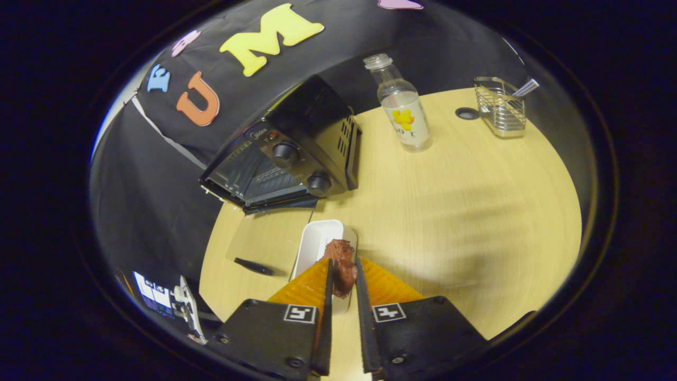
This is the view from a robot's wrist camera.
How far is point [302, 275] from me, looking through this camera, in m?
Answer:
0.110
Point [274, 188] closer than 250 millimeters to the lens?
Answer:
No
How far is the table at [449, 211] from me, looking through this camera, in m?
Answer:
0.191
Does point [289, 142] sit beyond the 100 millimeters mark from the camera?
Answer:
Yes
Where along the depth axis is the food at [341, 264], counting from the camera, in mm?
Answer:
129
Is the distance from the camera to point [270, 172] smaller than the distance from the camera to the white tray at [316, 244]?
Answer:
No
